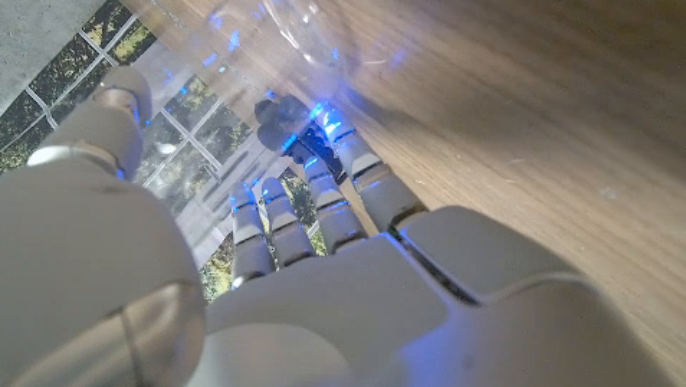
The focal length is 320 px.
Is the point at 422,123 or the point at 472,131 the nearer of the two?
the point at 472,131

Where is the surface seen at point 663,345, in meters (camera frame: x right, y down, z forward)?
(0.130, 0.057, 0.160)

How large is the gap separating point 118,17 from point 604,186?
1.010 metres

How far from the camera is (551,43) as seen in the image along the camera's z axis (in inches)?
3.56

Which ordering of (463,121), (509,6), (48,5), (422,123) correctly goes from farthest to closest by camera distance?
(48,5) → (422,123) → (463,121) → (509,6)

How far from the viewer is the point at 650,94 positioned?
0.278 feet

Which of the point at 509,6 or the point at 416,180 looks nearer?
the point at 509,6

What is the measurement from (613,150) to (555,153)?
0.016 m

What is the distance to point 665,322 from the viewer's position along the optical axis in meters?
0.147

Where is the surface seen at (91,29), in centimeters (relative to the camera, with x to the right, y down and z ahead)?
(-67.1, -40.3, 74.4)

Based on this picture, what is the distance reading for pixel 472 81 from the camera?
11.8 centimetres

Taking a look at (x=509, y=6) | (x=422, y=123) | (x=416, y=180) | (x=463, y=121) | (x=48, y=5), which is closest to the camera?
(x=509, y=6)

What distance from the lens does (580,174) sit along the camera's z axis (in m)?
0.118

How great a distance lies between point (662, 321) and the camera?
0.147 m

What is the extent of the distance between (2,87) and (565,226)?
1.137 m

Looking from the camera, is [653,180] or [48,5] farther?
[48,5]

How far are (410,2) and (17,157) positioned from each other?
0.977 metres

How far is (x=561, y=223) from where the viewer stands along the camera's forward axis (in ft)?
0.474

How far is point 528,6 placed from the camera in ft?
0.284

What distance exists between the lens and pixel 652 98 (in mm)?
85

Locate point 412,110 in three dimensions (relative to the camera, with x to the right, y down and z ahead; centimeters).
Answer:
(3.1, -3.7, 15.8)

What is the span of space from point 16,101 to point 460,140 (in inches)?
43.04
